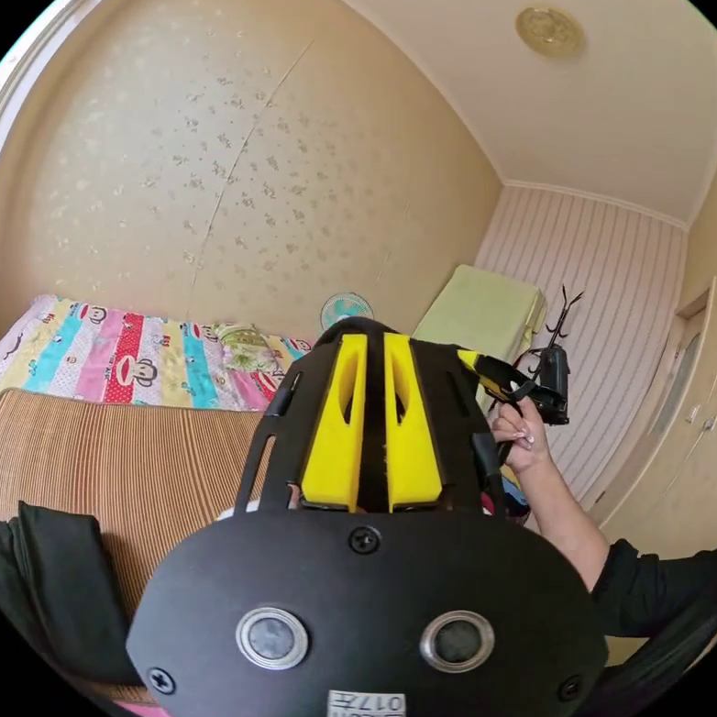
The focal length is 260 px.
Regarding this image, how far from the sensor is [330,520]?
0.054m

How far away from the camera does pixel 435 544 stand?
4.8 cm

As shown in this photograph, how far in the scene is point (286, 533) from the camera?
0.167ft

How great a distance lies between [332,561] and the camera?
0.151ft

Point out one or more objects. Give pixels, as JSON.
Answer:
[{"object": "striped bamboo mat", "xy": [126, 458]}, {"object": "folded black cloth", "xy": [51, 587]}]

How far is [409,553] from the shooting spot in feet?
0.154

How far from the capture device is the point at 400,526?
0.170 feet

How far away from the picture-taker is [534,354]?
2.069 m
